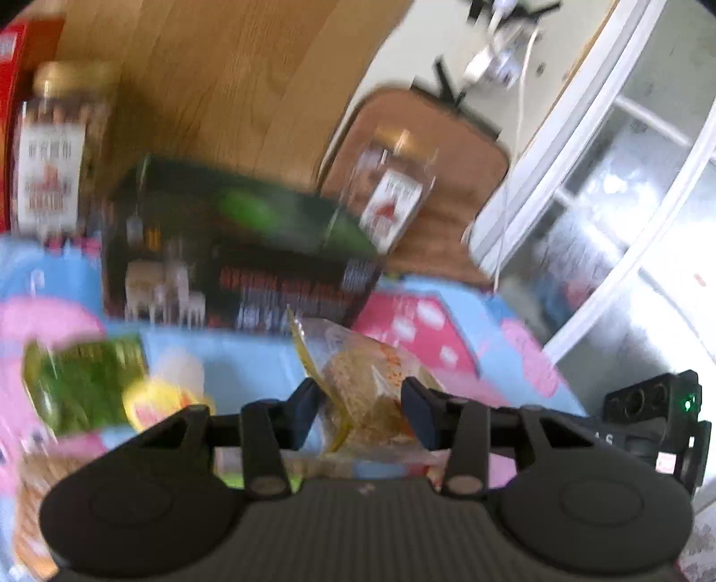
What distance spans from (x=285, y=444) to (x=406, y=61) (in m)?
0.481

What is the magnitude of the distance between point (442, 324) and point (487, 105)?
399 mm

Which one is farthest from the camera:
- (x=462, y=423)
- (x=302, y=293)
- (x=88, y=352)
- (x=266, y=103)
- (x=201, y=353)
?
(x=266, y=103)

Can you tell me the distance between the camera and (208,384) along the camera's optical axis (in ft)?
0.633

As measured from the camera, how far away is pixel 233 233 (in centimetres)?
18.5

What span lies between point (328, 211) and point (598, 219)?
0.551 meters

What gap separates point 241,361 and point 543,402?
36.8 cm

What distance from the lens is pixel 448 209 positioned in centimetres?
60.8

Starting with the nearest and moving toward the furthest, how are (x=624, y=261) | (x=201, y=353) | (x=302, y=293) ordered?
(x=201, y=353), (x=302, y=293), (x=624, y=261)

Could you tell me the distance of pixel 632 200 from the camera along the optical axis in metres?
0.468

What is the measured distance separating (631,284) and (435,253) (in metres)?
0.376

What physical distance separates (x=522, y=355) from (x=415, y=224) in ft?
0.960

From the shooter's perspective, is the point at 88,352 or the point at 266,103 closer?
the point at 88,352

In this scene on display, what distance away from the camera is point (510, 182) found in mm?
629

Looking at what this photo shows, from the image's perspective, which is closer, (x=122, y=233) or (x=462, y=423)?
(x=462, y=423)

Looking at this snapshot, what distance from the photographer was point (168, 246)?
0.172 meters

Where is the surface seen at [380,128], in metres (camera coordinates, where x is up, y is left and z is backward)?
(0.226, -0.018, -0.377)

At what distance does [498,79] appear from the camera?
1.252 ft

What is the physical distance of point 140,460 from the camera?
5.9cm

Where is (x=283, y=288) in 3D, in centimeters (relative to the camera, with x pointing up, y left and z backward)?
(1.3, 5.7, -22.5)

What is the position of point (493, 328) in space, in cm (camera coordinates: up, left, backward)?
(-3.0, -18.8, -46.6)

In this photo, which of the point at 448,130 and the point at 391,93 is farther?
the point at 448,130

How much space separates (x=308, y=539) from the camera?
0.045m
